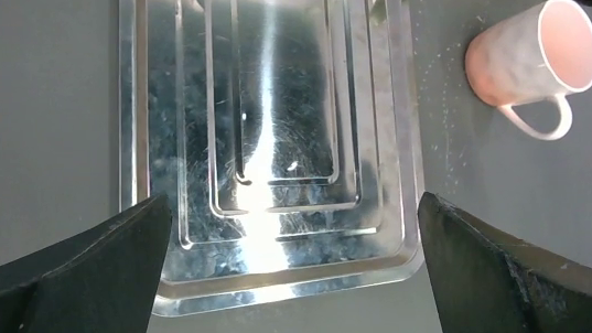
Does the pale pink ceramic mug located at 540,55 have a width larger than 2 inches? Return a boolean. True
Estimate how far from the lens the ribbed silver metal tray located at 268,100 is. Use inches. 13.6 inches.
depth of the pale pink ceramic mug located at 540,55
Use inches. 14.4 inches.
